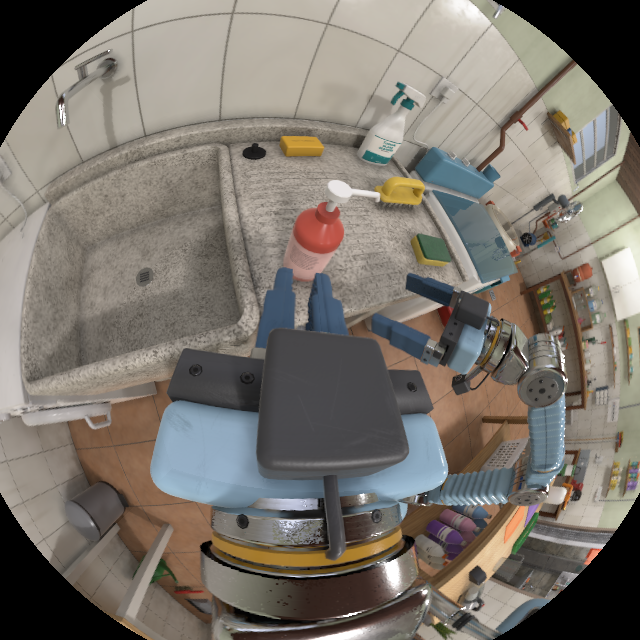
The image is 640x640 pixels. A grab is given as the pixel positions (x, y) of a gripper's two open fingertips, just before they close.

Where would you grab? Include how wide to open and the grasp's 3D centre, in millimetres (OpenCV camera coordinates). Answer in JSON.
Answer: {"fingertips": [[315, 208], [371, 204]], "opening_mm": 81, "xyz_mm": [30, -134, 232]}

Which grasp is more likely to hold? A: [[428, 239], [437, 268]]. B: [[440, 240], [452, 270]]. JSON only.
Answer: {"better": "A", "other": "misses"}

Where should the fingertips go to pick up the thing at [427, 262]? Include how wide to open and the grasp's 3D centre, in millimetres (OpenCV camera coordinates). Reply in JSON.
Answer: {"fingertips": [[412, 235], [426, 268]], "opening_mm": 88, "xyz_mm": [226, -156, 446]}

